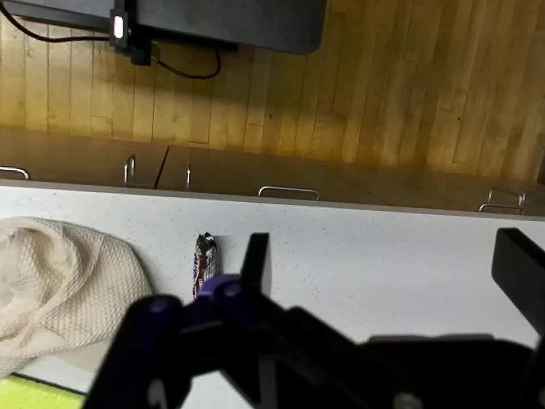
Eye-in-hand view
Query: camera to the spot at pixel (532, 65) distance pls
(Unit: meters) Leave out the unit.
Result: 1.471
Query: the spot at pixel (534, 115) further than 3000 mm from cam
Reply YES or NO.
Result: NO.
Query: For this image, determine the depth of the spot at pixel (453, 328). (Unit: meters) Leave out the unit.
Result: 0.683
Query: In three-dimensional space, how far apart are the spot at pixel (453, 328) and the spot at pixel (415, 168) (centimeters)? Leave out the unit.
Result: 90.1
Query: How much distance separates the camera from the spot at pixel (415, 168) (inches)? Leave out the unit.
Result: 58.6
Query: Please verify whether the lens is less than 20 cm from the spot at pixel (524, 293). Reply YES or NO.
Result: YES.
